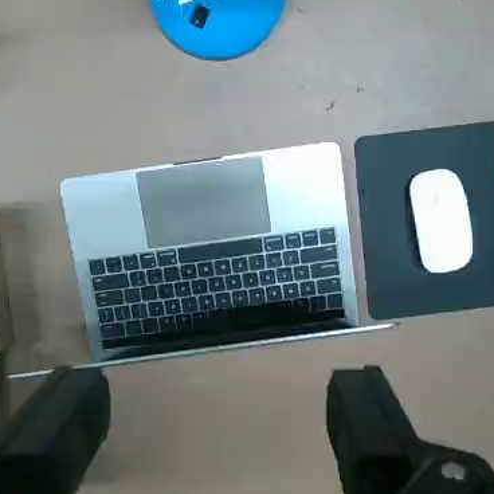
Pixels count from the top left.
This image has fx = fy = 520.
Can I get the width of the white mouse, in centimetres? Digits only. 5.8
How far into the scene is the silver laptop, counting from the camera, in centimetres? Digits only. 57.4
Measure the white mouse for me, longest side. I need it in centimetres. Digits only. 11.3
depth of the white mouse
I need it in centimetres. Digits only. 55.0
